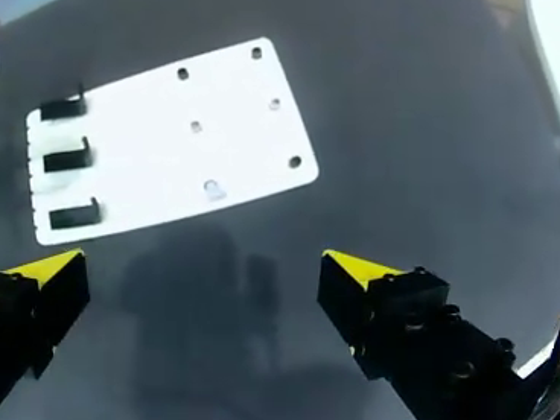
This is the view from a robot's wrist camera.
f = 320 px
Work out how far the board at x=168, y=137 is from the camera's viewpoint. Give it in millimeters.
290

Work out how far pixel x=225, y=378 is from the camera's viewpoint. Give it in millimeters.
280

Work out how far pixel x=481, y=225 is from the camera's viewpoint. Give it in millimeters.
306

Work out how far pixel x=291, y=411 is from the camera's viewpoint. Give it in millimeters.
281

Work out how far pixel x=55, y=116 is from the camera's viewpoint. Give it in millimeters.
266

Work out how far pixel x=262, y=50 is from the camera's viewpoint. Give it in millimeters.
302

